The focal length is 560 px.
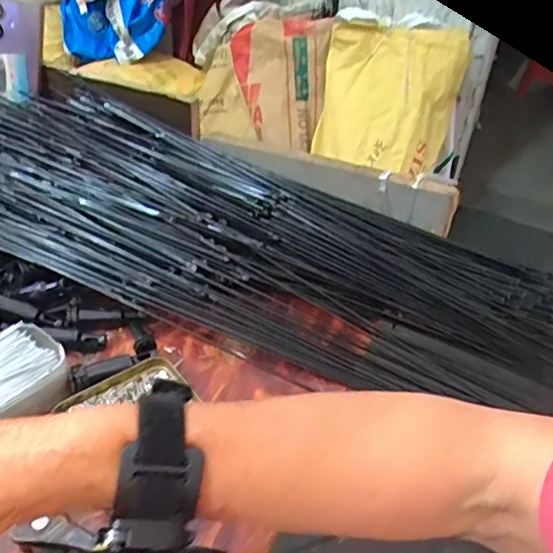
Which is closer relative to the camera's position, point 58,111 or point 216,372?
point 216,372

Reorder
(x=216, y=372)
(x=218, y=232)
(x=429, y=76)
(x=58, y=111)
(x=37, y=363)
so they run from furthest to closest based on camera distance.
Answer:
(x=429, y=76) > (x=58, y=111) > (x=218, y=232) > (x=216, y=372) > (x=37, y=363)

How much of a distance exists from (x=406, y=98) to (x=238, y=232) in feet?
3.049

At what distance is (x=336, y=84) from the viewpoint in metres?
1.443

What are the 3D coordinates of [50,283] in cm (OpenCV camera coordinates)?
(-19.2, 0.6, 48.0)

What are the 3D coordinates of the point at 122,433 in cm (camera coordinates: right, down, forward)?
(-6.6, 6.7, 24.2)

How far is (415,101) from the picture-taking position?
129.3 centimetres

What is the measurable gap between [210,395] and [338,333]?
119mm

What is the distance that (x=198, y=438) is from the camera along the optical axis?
250 millimetres

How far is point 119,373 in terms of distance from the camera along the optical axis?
0.442m

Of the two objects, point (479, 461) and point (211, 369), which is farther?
point (211, 369)

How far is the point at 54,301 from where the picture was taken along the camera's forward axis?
49.4 centimetres

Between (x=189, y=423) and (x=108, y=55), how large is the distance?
5.719 ft

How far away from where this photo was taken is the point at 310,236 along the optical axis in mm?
515

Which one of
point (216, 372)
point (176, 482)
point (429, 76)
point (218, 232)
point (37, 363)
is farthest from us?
point (429, 76)

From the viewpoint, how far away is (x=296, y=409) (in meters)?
0.264

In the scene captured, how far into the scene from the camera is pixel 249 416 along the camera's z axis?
0.856 feet

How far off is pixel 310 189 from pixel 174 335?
193mm

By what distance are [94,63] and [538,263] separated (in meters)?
1.543

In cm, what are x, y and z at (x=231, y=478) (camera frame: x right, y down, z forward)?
(-2.0, 8.9, 24.8)

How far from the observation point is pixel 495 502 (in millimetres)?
249

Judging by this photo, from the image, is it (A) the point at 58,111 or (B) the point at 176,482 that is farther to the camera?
(A) the point at 58,111

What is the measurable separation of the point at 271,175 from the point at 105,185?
0.159 m
